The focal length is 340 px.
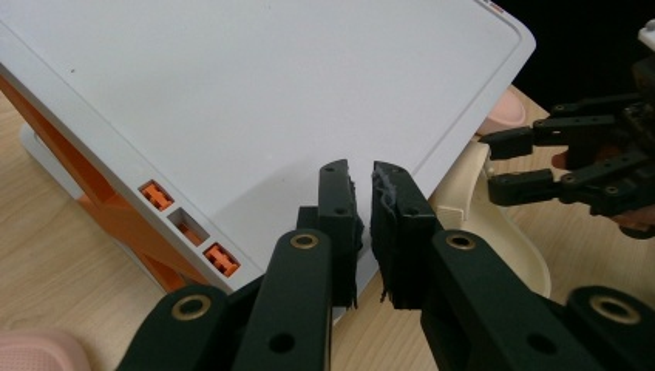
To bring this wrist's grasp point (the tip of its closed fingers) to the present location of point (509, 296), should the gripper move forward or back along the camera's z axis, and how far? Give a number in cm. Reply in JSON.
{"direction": "back", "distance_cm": 5.5}

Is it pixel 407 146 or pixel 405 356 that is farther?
pixel 405 356

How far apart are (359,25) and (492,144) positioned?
15.4 centimetres

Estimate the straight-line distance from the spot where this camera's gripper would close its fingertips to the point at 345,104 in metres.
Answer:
0.045

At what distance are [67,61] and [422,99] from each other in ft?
0.451

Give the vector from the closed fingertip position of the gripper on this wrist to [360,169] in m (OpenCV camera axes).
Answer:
(0.002, -0.008, 0.012)

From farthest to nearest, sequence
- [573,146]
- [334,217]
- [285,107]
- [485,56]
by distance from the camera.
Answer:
1. [573,146]
2. [485,56]
3. [285,107]
4. [334,217]

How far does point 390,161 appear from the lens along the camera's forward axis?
0.130 meters

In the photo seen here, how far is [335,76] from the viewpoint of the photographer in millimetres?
145

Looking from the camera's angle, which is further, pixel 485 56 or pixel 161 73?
pixel 485 56

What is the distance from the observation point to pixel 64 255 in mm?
231

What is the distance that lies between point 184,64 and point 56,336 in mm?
200

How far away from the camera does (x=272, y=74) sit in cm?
13.5

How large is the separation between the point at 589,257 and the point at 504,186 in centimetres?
23.6

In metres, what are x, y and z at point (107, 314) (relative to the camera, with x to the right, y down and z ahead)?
(-0.146, 0.086, 0.221)

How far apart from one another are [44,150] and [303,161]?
0.815 ft

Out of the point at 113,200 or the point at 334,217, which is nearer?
the point at 334,217

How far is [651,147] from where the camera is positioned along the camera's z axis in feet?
0.677

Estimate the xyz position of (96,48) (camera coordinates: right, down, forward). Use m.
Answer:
(-0.081, -0.048, 0.116)

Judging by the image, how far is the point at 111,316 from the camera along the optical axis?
0.221 m

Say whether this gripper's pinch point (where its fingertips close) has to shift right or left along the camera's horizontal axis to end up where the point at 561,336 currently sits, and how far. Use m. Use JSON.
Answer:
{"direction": "right", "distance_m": 0.024}

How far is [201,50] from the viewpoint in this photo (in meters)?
0.130

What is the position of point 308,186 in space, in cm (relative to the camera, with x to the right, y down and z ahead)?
(-0.7, 0.0, 11.5)

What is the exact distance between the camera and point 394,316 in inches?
10.82

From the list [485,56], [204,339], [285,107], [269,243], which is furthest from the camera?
[485,56]

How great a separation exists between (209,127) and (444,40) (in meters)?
0.140

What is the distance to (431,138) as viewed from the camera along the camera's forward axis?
14.4cm
